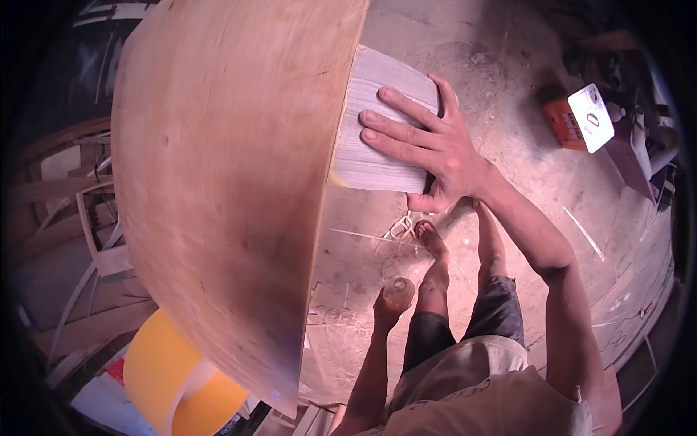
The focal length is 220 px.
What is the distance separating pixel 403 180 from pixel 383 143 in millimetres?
59

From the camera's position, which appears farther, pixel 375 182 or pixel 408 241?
pixel 408 241

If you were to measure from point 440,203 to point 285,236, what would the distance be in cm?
17.9

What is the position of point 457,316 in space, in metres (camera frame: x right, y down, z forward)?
(0.654, 0.537, 1.126)

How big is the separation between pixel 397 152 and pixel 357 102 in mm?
59

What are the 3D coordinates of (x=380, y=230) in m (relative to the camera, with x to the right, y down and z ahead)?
(0.174, 0.028, 1.153)

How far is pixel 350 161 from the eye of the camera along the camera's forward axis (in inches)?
8.04

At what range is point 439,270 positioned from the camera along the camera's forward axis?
0.794 metres

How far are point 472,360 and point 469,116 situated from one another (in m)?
0.926

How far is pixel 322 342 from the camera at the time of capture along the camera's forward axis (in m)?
1.596

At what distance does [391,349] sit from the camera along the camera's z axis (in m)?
1.425

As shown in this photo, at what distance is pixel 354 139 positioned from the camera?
196 millimetres

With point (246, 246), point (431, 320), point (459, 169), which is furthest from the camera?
point (431, 320)

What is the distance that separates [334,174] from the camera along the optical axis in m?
0.203

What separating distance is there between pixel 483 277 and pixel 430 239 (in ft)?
1.637

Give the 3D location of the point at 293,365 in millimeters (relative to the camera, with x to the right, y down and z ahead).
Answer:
(-98, 258, 343)

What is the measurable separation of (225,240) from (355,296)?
3.925ft

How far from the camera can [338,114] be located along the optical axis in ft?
0.584

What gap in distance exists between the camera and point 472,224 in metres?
0.960

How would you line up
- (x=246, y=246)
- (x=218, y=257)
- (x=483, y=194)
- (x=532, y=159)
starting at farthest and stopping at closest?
(x=532, y=159)
(x=218, y=257)
(x=246, y=246)
(x=483, y=194)

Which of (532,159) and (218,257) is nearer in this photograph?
(218,257)

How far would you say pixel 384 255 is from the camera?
3.918 ft

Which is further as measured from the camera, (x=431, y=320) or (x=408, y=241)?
(x=408, y=241)
